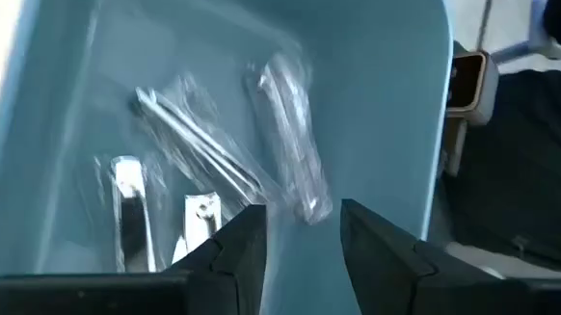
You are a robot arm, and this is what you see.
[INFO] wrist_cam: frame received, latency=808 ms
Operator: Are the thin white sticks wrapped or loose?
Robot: The thin white sticks are wrapped in clear plastic.
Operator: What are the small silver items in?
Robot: a blue-grey bin
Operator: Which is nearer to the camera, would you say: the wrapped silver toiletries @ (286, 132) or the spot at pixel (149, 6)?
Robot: the spot at pixel (149, 6)
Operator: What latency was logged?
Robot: 808 ms
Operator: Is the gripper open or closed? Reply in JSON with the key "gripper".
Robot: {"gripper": "open"}
